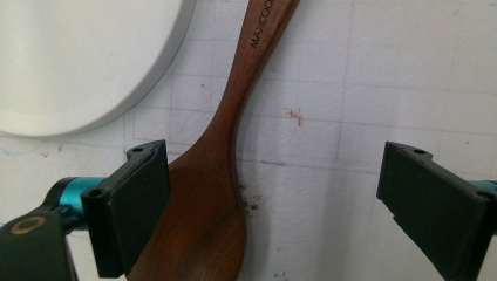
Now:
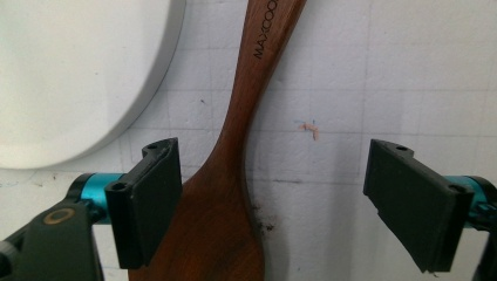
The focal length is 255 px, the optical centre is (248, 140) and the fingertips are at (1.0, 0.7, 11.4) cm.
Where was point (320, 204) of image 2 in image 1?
[301, 186]
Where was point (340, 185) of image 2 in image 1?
[320, 169]
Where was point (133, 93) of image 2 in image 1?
[141, 73]
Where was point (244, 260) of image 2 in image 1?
[227, 235]
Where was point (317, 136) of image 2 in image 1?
[301, 123]
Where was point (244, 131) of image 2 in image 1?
[237, 112]
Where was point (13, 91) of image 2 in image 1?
[35, 65]
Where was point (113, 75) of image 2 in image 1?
[126, 56]
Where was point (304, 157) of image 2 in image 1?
[289, 141]
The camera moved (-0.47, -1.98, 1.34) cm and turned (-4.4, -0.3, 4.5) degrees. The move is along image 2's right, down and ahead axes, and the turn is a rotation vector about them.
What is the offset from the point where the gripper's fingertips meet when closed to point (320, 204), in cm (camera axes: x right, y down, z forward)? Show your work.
Match in image 1: (301, 186)
Lens distortion: small
Without the rotation = (301, 186) rotated by (4.4, 0.3, -4.5) degrees = (304, 162)
Disparity in y = 162 − 204 = -42 px
Pixels from centre = 162 − 140 = 22 px
Depth = (focal length × move down − pixels from centre × move ahead) / disparity = (255 × (-1.98) − 22 × 1.34) / (-42) = (-504.9 − 29.48) / (-42) = -534.38 / (-42) = 12.7 cm
Right of the camera = (x − centre x) × depth / focal length = (320 − 248) × 12.7 / 255 = 3.6 cm
Down from the camera = (y − centre y) × depth / focal length = (204 − 140) × 12.7 / 255 = 3.2 cm
From the fingertips = (right, down, depth) − fingertips = (3.6, 3.2, 12.7) − (1.0, 0.7, 11.4) = (2.6, 2.5, 1.3) cm
Is that point where the fingertips would close? no
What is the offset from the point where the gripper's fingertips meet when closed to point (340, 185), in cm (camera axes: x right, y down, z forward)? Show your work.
Match in image 1: (320, 169)
Lens distortion: small
Without the rotation = (320, 169) rotated by (4.4, 0.3, -4.5) degrees = (322, 144)
Disparity in y = 144 − 185 = -41 px
Pixels from centre = 144 − 140 = 4 px
Depth = (focal length × move down − pixels from centre × move ahead) / disparity = (255 × (-1.98) − 4 × 1.34) / (-41) = (-504.9 − 5.36) / (-41) = -510.26 / (-41) = 12.4 cm
Right of the camera = (x − centre x) × depth / focal length = (340 − 248) × 12.4 / 255 = 4.5 cm
Down from the camera = (y − centre y) × depth / focal length = (185 − 140) × 12.4 / 255 = 2.2 cm
From the fingertips = (right, down, depth) − fingertips = (4.5, 2.2, 12.4) − (1.0, 0.7, 11.4) = (3.5, 1.5, 1.0) cm
Is that point where the fingertips would close? maybe
